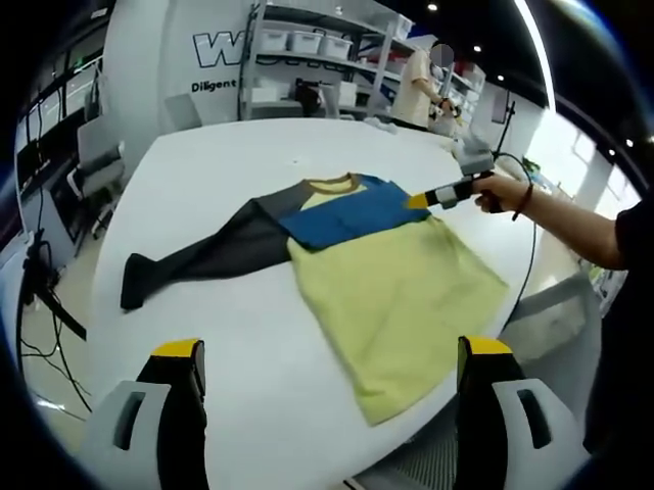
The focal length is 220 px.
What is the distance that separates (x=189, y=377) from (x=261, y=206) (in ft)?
1.045

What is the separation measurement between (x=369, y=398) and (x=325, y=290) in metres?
0.140

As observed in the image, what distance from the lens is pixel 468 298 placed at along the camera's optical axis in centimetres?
29.1

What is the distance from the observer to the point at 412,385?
0.618 ft

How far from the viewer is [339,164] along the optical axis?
57.2 centimetres

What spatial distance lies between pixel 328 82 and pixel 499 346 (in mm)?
3237

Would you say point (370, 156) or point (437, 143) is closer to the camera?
point (370, 156)

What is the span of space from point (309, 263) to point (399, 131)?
4.216 ft

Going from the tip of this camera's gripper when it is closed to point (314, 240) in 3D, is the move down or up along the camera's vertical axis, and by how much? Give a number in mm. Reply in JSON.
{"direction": "up", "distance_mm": 57}

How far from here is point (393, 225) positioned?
1.292 ft

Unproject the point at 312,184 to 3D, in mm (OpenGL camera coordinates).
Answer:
(-42, 130, -452)

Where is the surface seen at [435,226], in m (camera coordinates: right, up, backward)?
(0.222, 0.040, -0.426)

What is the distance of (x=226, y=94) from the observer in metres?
1.820

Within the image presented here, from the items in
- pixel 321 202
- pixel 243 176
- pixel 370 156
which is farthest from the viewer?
pixel 370 156

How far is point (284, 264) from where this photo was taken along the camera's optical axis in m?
0.288

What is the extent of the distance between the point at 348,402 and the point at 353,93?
9.130 feet

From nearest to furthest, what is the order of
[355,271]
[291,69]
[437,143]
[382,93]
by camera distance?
[355,271] → [437,143] → [291,69] → [382,93]

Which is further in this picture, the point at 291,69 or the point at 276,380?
the point at 291,69

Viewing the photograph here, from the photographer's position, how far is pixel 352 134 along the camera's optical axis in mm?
889

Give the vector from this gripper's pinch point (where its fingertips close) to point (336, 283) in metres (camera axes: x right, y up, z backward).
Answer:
(0.009, 0.001, -0.151)

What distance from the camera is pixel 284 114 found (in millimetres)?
2126

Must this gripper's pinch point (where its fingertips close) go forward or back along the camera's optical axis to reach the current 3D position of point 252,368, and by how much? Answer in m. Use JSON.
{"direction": "forward", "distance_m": 0.058}

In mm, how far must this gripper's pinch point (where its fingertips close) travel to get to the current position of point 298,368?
105

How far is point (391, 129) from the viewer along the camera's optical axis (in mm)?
1092

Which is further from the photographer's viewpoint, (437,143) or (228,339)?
(437,143)

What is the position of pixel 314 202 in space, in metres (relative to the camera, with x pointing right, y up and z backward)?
(-0.033, 0.079, -0.402)

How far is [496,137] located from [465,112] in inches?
33.54
